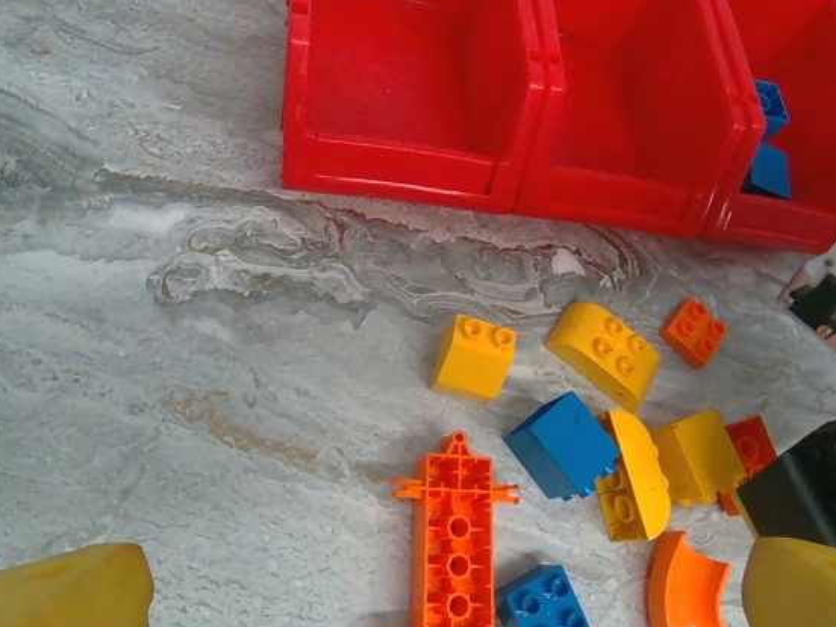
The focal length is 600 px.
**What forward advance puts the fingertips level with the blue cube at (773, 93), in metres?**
0.37 metres

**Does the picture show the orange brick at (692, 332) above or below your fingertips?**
above

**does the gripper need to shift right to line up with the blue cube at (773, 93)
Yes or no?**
yes

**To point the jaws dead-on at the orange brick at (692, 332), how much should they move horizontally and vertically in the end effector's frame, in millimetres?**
147 millimetres right and 68 millimetres down

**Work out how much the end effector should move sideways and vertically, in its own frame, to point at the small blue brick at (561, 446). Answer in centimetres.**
6 centimetres right and 9 centimetres down

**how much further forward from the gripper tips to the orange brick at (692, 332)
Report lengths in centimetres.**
25 centimetres

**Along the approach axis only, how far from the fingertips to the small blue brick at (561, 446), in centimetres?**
16 centimetres

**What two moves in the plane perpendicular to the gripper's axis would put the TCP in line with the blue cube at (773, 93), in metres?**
0.22 metres right and 0.06 metres up

